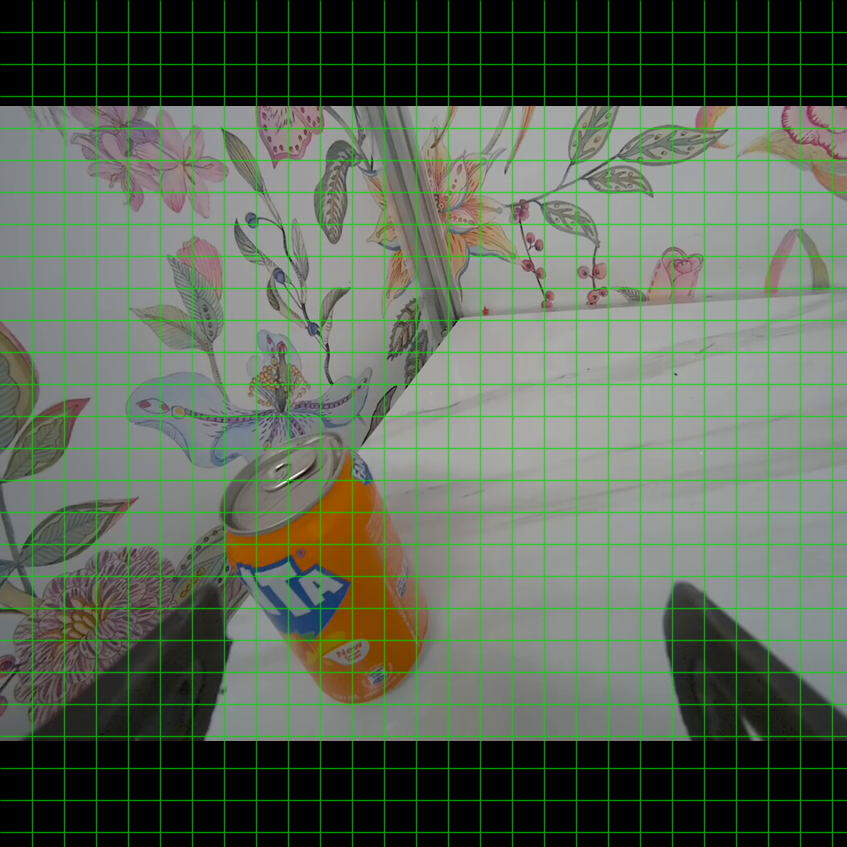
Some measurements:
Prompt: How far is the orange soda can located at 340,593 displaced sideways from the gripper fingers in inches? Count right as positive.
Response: -1.6

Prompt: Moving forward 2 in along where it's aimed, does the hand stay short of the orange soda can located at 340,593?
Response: yep

